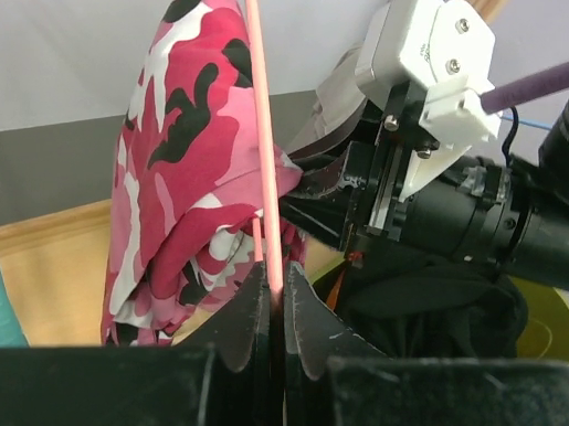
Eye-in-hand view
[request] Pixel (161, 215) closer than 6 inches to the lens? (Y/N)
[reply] N
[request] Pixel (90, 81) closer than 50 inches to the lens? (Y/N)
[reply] Y
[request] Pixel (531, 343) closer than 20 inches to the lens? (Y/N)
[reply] N
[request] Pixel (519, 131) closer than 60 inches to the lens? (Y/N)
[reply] Y
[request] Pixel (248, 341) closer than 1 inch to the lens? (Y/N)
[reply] N
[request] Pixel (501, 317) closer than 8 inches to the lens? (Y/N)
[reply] N
